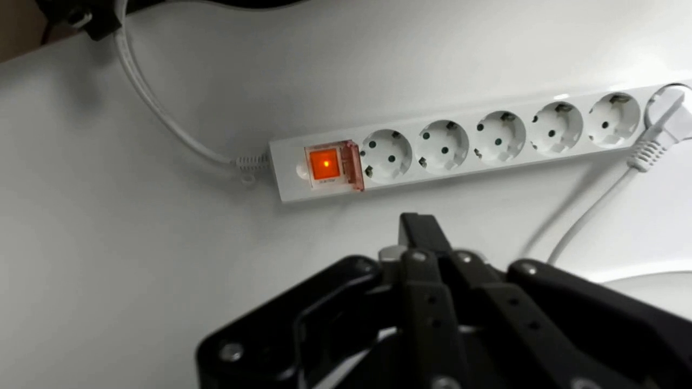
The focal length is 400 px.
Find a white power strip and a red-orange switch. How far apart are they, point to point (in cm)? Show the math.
White power strip: at (551, 128), depth: about 31.7 cm
Red-orange switch: at (323, 157), depth: about 30.7 cm
Gap in the image plane: about 18.4 cm
Depth gap = 31.7 - 30.7 = 1.0 cm
Total distance = sqrt(gap in the image plane^2 + depth gap^2) = sqrt(18.4^2 + 1.0^2) = 18.4 cm
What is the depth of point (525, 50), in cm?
32.0
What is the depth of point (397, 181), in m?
0.306
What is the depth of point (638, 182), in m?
0.357
